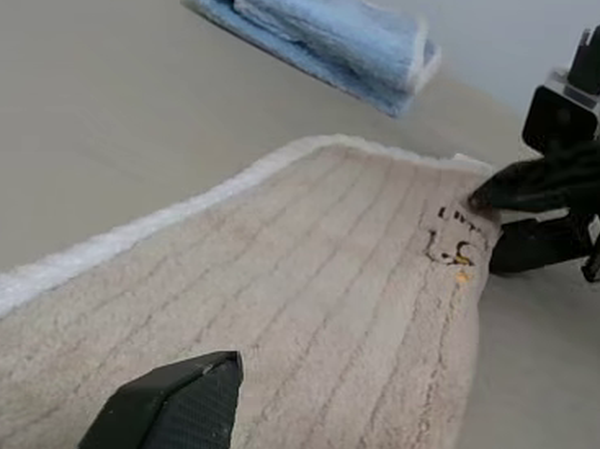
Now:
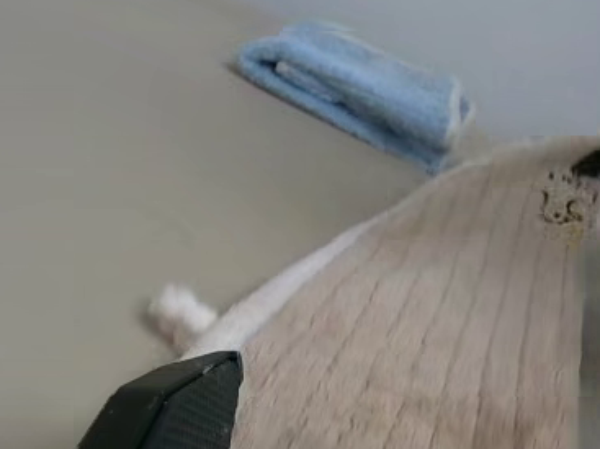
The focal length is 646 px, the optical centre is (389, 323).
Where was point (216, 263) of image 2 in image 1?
[152, 195]
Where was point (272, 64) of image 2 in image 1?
[230, 1]
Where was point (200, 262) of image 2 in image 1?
[135, 193]
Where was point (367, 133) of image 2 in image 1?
[327, 74]
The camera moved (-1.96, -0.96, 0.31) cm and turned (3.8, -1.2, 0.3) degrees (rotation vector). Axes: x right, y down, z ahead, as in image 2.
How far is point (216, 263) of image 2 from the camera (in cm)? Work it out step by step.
In image 1: (152, 195)
Lens distortion: small
With the camera's turn undone = (152, 195) rotated by (-3.8, 1.2, -0.3) degrees = (169, 241)
Disparity in x = 169 - 216 = -47 px
Pixels from centre = 169 - 389 = -220 px
Depth = (focal length · move right - pixels from centre · move ahead) / disparity = (646 · (-1.96) - (-220) · 0.31) / (-47) = (-1266.16 - (-68.2)) / (-47) = -1197.96 / (-47) = 25.5 cm
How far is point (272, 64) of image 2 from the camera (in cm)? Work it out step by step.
In image 1: (230, 1)
Lens distortion: too large to triangulate
Depth ≈ 47.8 cm
